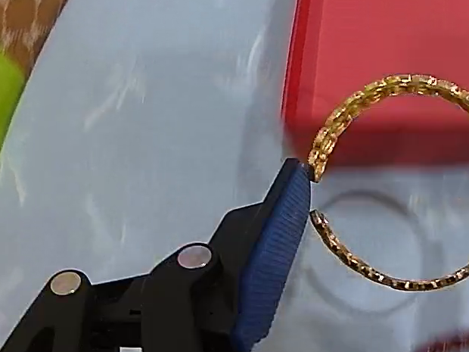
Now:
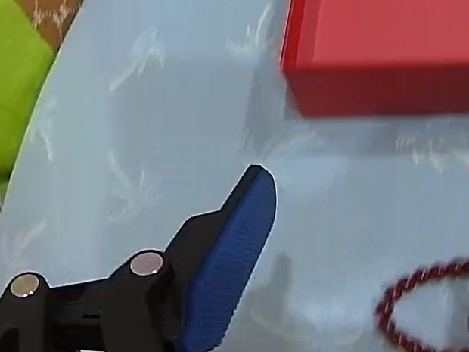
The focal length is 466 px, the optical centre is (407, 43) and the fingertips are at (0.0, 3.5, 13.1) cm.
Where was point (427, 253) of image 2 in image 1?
[446, 323]
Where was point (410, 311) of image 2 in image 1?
out of view
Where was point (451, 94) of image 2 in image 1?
[466, 141]
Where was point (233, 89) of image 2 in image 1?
[222, 129]
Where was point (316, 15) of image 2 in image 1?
[316, 44]
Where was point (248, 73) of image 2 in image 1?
[239, 110]
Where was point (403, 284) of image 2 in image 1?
out of view
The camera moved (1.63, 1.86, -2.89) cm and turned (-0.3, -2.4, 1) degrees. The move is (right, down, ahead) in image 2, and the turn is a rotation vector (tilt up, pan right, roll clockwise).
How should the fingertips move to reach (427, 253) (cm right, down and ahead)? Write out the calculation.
Same point in image 1: (446, 323)
Lens distortion: too large to triangulate
Depth by eye ≈ 19.8 cm
Right of the camera ≈ 0.9 cm
Down from the camera ≈ 9.6 cm
Offset = (right, down, depth) − fingertips = (0.9, 9.6, 19.8) − (0.0, 3.5, 13.1) = (0.9, 6.1, 6.7) cm
If I closed now, would that point be between the fingertips? no
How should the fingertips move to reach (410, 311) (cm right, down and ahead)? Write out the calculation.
Same point in image 1: out of view, so can't triangulate
Depth by eye ≈ 18.1 cm
Right of the camera ≈ 0.1 cm
Down from the camera ≈ 11.8 cm
Offset = (right, down, depth) − fingertips = (0.1, 11.8, 18.1) − (0.0, 3.5, 13.1) = (0.1, 8.3, 5.0) cm
If I closed now, would that point be between the fingertips? no
